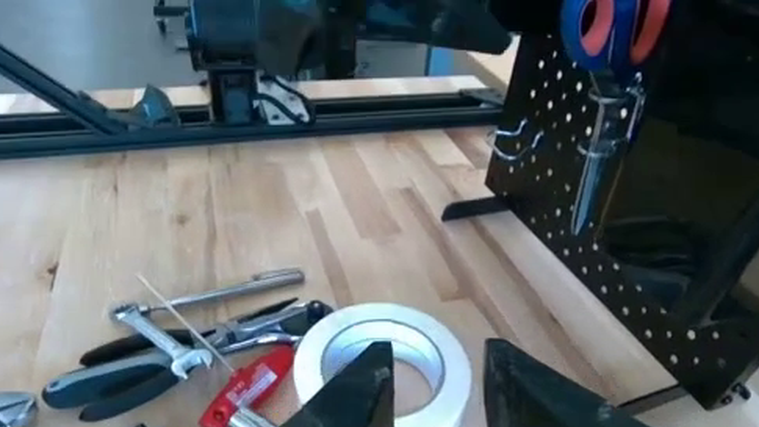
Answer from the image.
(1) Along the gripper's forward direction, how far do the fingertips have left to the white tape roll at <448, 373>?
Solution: 18.2 cm
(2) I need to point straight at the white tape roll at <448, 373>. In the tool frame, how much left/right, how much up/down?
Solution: Right: 2.6 cm, then down: 10.9 cm
